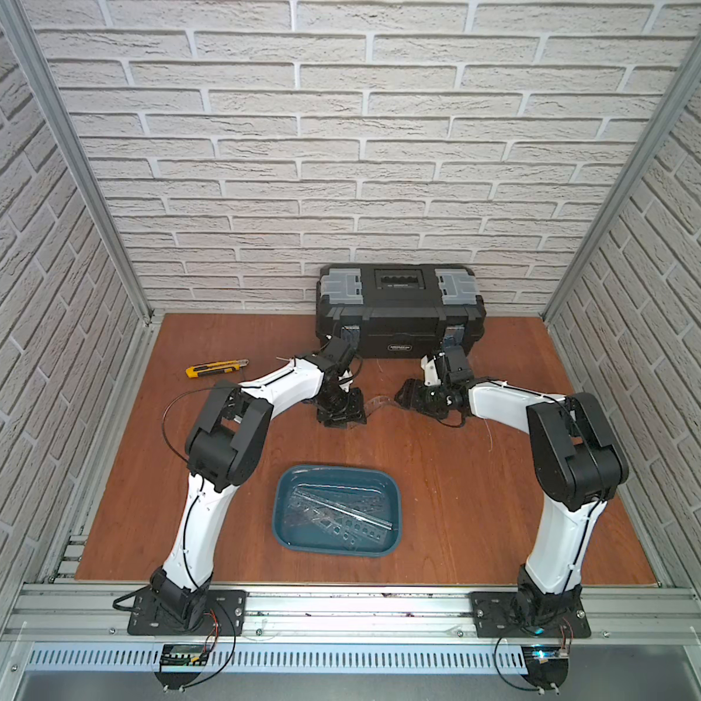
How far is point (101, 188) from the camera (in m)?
0.970
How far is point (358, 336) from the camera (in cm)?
103.1
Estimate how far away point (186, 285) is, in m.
1.196
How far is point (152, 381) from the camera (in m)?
1.092
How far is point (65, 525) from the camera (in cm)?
90.0
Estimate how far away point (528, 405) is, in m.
0.570
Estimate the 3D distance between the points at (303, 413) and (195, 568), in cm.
45.2
